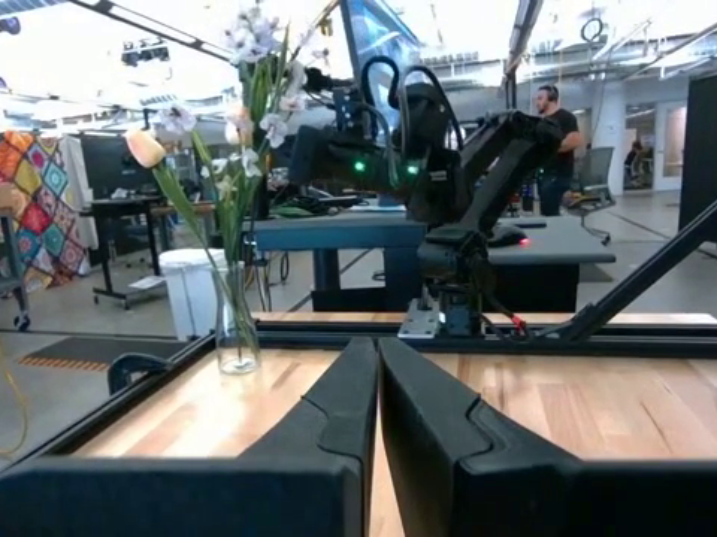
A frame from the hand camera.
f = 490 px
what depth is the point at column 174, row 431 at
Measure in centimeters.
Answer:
The camera is 48.0 centimeters from the point at column 174, row 431.
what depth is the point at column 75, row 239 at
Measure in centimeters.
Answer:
The camera is 526.5 centimeters from the point at column 75, row 239.
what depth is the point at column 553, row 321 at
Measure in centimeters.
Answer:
The camera is 71.0 centimeters from the point at column 553, row 321.
